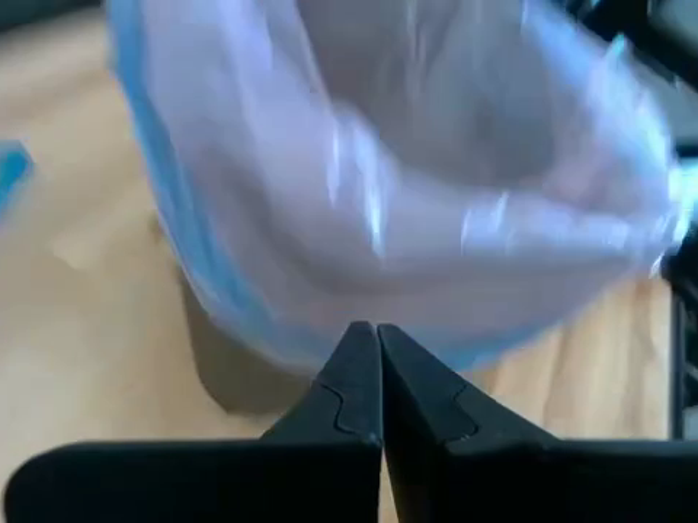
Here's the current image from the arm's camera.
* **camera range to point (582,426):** 442mm
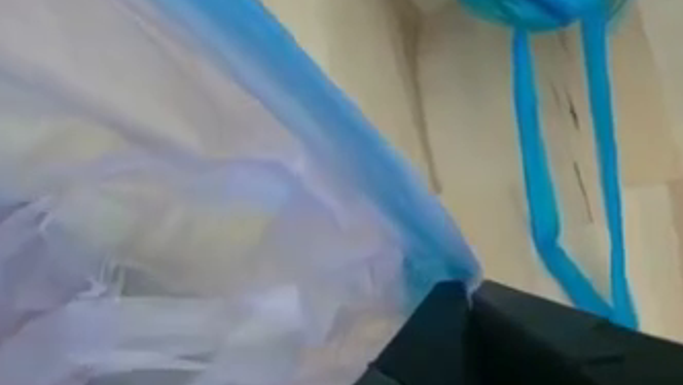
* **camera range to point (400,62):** 371mm
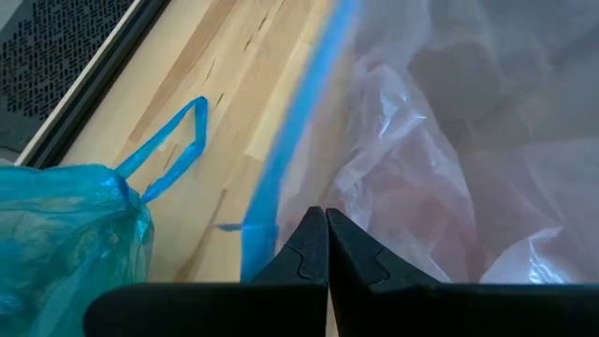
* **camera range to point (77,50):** 603mm
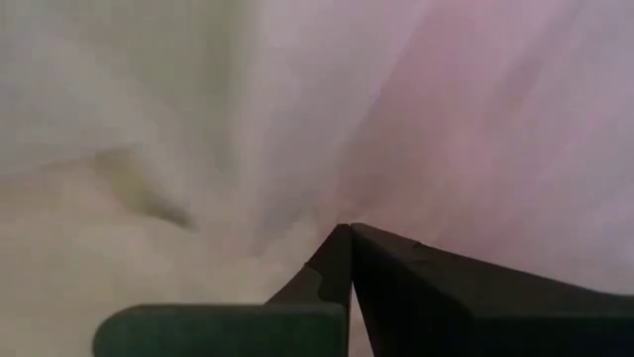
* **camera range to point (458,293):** 51mm
